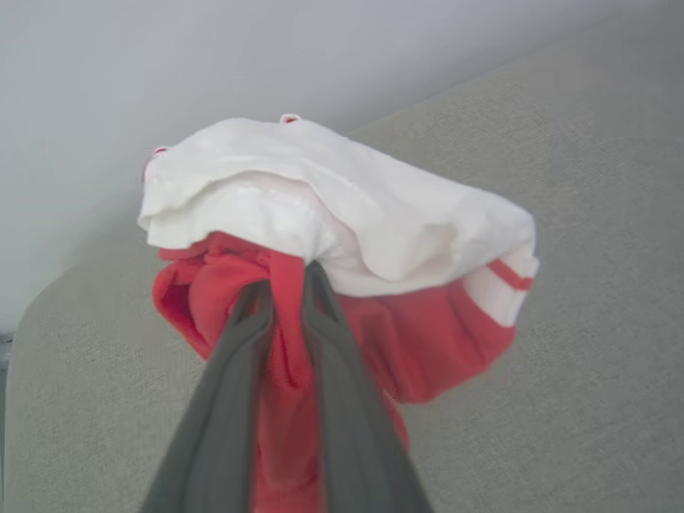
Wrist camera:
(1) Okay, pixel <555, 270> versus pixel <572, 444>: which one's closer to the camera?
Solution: pixel <572, 444>
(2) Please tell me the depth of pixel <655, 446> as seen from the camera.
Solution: 23.4 centimeters
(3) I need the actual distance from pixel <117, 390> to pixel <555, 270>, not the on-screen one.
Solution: 36.5 centimeters
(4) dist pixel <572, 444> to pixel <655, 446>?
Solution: 5.1 centimeters
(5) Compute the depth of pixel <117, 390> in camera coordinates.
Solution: 27.5 centimeters
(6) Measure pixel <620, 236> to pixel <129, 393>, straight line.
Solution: 41.4 centimeters
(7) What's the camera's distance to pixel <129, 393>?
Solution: 27.3 centimeters
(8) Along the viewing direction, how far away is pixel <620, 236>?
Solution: 29.0 centimeters
